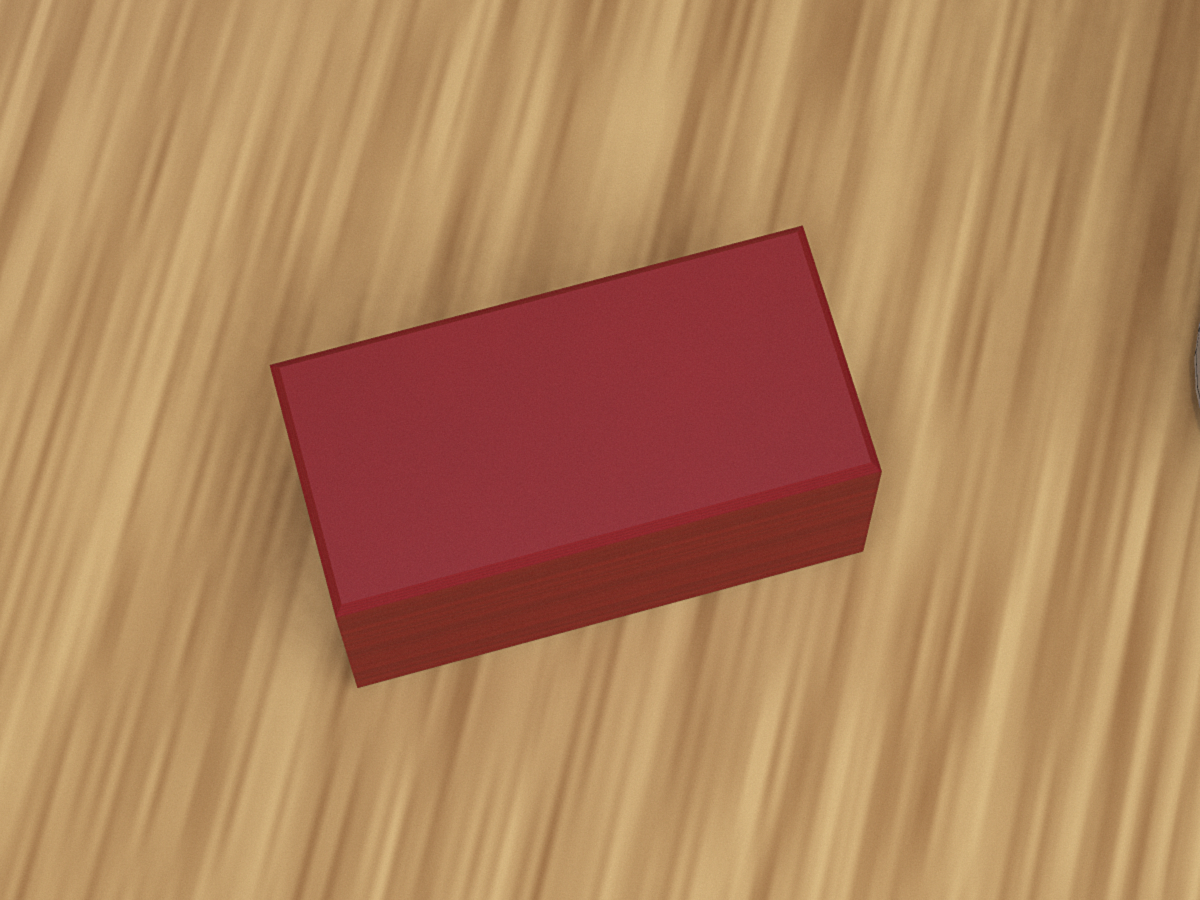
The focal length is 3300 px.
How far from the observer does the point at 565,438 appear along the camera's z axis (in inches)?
18.19

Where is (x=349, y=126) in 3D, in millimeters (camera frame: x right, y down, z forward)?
(-40, -51, 523)

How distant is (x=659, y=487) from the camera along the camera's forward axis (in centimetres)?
46.0

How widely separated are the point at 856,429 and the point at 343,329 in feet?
0.301

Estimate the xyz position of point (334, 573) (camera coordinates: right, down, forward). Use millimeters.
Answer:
(-37, 17, 456)

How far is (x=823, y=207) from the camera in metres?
0.518

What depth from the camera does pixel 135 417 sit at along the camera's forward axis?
1.664 feet

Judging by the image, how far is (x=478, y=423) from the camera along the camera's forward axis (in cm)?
46.3

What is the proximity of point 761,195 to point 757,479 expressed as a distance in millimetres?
73

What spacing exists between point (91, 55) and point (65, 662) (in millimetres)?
100

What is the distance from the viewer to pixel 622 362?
0.466 meters

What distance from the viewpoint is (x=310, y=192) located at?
51.9 cm

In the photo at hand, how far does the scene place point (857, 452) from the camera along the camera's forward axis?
0.461m

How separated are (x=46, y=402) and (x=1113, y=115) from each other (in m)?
0.173

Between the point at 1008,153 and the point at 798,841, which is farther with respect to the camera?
the point at 1008,153

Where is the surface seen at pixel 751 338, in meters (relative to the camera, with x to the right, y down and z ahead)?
(0.021, -0.016, 0.467)

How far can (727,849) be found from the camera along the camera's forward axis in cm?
48.5

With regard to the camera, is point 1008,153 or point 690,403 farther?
point 1008,153

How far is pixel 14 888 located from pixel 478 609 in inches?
3.20

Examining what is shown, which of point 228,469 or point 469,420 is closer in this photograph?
point 469,420

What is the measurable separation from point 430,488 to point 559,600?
30mm
